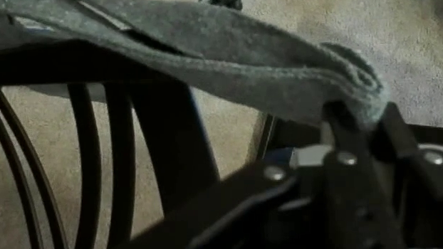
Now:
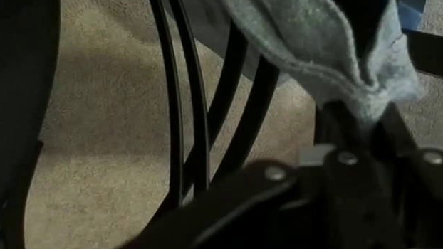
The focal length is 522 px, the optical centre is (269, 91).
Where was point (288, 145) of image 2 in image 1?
hidden
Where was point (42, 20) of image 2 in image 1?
out of view
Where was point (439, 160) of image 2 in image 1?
on the gripper
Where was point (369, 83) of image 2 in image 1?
moved
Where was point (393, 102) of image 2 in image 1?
on the gripper
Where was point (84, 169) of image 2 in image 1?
out of view
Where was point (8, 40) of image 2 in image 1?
out of view
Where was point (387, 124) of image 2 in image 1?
on the gripper
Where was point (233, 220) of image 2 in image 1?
on the gripper
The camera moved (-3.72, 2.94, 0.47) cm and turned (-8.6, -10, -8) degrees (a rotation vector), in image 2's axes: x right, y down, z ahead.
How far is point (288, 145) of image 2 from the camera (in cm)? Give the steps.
In image 1: hidden, so can't triangulate
Depth by eye ≈ 125.8 cm
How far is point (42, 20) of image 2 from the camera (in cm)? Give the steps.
In image 1: out of view, so can't triangulate
Depth by eye ≈ 55.9 cm
